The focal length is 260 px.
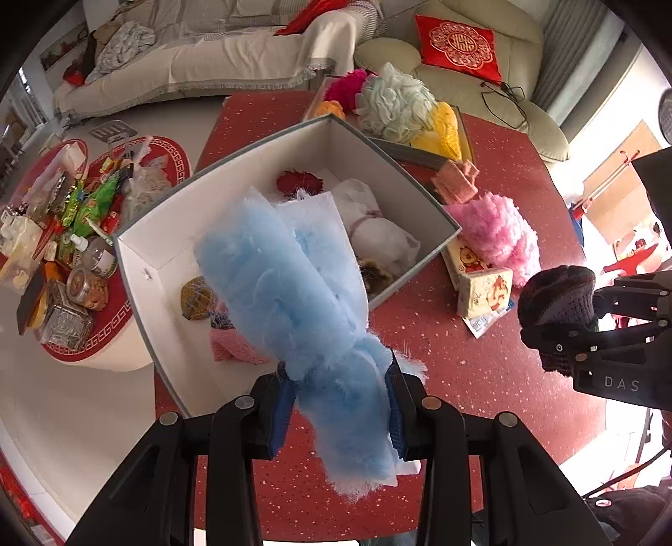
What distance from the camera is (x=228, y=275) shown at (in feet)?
0.27

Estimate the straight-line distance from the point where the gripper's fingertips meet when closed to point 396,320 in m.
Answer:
0.17

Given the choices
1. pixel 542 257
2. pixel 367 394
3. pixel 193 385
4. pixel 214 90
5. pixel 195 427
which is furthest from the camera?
pixel 214 90

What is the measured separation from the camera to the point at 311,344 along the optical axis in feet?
0.28

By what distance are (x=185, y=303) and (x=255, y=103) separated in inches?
16.27

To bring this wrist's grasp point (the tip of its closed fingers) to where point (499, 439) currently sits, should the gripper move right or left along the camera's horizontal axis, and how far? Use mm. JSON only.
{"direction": "right", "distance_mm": 47}

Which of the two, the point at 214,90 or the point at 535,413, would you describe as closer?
the point at 535,413

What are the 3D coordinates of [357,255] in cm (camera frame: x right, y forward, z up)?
(2.1, 27.6, 3.3)

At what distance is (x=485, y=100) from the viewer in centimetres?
68.7

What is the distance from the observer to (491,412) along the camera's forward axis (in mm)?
262

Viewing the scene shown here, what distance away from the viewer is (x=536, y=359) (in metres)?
0.29

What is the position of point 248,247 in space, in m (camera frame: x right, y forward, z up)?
(-0.029, 0.079, 0.012)

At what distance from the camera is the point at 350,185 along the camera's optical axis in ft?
0.94

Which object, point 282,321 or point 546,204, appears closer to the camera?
point 282,321

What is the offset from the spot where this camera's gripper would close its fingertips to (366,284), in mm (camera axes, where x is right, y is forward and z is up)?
(28, 126, 37)

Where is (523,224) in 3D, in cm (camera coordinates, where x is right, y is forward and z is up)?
(23.8, 26.5, 8.0)

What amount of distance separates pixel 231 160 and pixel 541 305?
30.0cm

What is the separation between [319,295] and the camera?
0.274 ft

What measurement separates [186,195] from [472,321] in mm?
366

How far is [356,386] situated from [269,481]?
23.0 cm

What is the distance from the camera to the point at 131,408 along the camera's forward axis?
0.69 meters

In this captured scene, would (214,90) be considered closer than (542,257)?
No

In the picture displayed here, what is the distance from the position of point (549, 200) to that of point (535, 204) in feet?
0.23

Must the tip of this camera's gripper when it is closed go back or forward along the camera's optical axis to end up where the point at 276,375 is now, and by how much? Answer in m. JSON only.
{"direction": "back", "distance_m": 0.040}

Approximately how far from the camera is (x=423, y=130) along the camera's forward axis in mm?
351

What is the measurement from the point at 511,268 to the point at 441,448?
31.8 centimetres

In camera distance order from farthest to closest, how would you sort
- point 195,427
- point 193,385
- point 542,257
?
point 542,257 > point 193,385 > point 195,427
